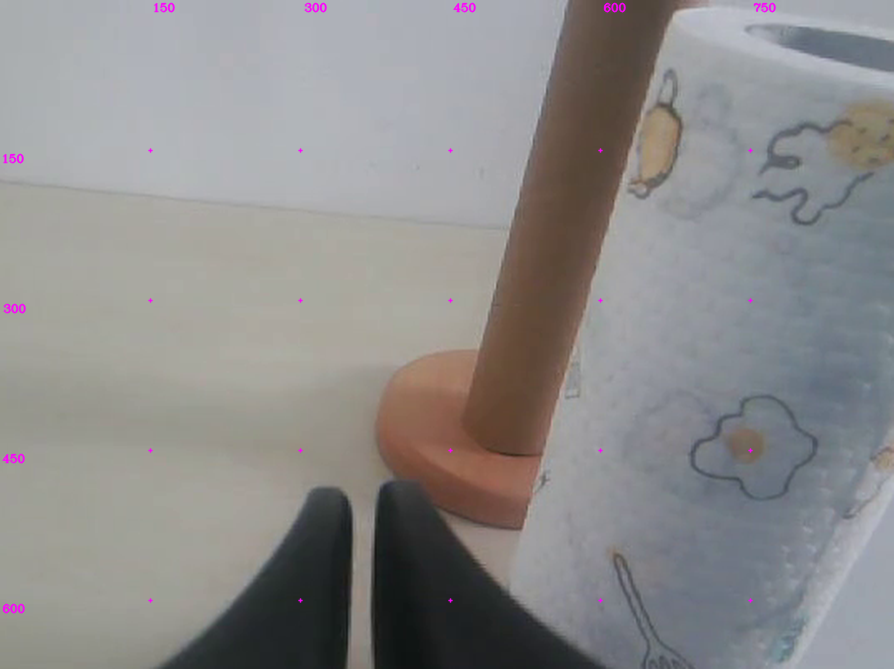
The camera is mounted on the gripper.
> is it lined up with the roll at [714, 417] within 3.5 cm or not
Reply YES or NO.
NO.
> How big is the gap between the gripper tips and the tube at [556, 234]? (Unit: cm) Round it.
Roughly 26 cm.
